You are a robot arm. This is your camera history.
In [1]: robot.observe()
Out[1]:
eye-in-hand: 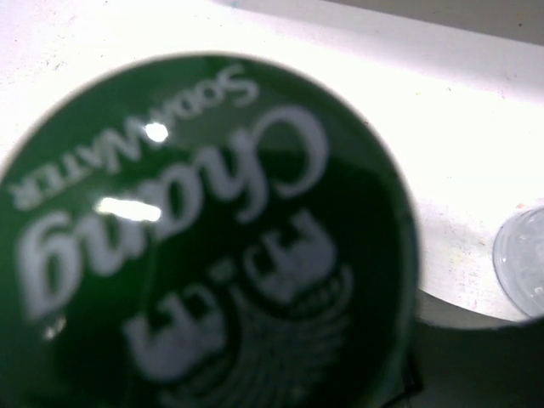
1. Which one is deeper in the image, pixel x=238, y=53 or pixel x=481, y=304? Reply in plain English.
Ranking pixel x=481, y=304 and pixel x=238, y=53 by depth, the farther comes out as pixel x=238, y=53.
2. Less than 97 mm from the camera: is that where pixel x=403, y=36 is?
No.
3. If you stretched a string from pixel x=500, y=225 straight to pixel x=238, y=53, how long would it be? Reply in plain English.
A string stretched from pixel x=500, y=225 to pixel x=238, y=53 would measure 197 mm.
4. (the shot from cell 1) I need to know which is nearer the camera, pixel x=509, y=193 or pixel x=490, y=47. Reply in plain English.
Of pixel x=509, y=193 and pixel x=490, y=47, the one in front from the camera's view is pixel x=509, y=193.
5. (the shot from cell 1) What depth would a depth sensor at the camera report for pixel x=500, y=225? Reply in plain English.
The range from the camera to pixel x=500, y=225 is 193 mm.
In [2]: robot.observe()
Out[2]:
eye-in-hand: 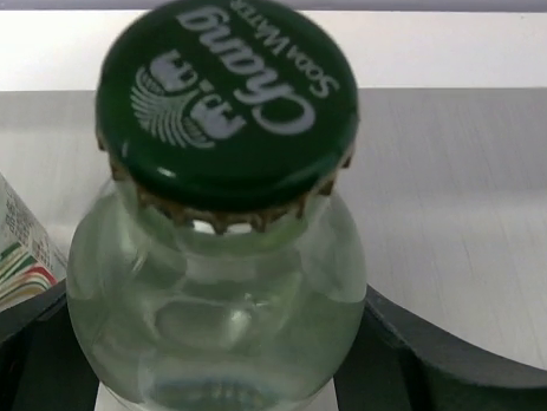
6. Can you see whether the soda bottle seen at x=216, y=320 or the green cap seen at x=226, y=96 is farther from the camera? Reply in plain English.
Out of the soda bottle seen at x=216, y=320 and the green cap seen at x=226, y=96, the one further from the camera is the soda bottle.
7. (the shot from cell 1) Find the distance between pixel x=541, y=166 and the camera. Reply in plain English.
The camera is separated from pixel x=541, y=166 by 205 mm.
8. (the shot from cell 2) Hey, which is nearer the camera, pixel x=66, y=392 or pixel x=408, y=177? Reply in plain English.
For pixel x=66, y=392 versus pixel x=408, y=177, closer to the camera is pixel x=66, y=392.
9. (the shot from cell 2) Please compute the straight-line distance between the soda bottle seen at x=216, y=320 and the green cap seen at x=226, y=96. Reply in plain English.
The distance separating the soda bottle seen at x=216, y=320 and the green cap seen at x=226, y=96 is roughly 41 mm.
